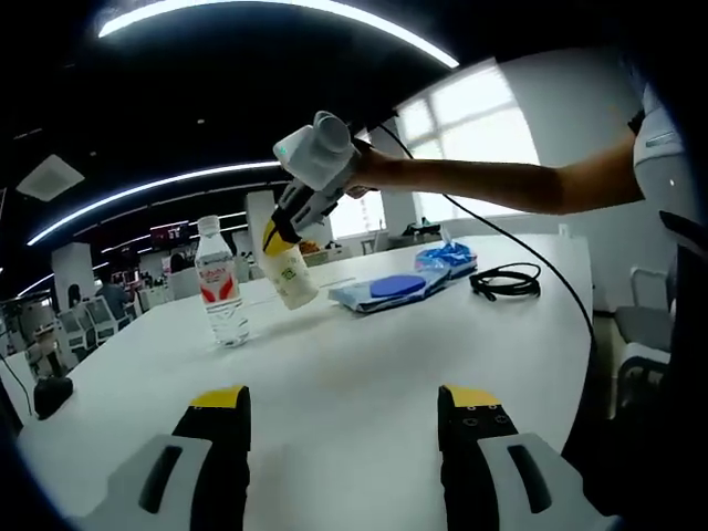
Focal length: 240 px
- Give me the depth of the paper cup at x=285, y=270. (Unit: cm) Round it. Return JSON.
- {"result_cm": 34}
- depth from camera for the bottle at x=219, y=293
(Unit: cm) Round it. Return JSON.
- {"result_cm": 27}
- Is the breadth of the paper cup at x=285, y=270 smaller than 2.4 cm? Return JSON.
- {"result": false}
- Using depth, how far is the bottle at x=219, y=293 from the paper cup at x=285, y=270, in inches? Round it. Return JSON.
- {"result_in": 4}
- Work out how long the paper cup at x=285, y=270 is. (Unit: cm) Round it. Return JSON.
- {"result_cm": 8}
